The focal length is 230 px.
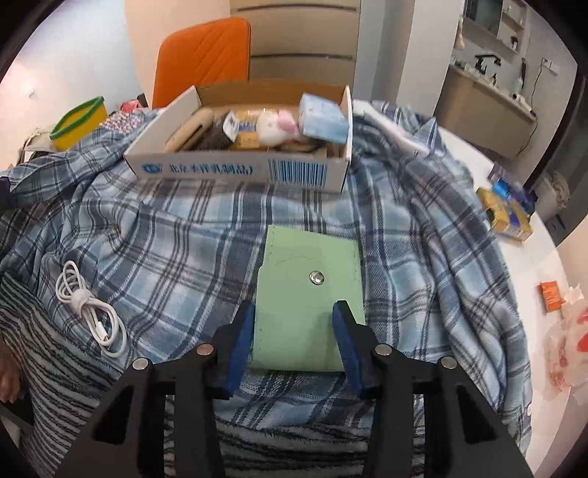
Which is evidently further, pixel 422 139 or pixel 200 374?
pixel 422 139

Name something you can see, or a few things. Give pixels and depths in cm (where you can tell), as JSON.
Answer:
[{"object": "pale green snap pouch", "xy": [309, 294], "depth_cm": 13.0}, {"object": "plastic bag", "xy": [566, 349]}, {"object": "blue plaid blanket", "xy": [165, 235], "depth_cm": 16.7}, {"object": "open cardboard box", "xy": [221, 169], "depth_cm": 19.4}, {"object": "blue tissue pack", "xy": [323, 121], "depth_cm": 17.3}]

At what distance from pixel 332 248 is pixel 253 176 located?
0.332 ft

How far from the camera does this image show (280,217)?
7.13 inches

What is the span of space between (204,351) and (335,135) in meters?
0.18

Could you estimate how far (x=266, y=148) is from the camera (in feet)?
0.67

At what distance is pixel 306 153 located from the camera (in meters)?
0.19

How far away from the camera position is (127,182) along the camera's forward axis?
222mm

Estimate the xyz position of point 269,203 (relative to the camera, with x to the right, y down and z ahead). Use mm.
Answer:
(-20, -36, 183)

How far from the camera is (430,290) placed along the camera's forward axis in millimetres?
136

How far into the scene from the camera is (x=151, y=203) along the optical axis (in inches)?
7.77

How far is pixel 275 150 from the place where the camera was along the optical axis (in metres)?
0.19

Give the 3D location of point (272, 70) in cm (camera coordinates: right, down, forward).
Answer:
(-9.0, -76.7, 75.0)

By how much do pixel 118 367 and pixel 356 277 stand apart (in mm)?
184

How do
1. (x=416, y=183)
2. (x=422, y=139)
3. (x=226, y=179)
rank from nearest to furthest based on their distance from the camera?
(x=416, y=183)
(x=226, y=179)
(x=422, y=139)

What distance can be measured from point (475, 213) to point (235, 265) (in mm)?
201

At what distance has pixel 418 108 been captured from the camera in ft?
2.89

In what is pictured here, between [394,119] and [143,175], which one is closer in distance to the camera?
[143,175]
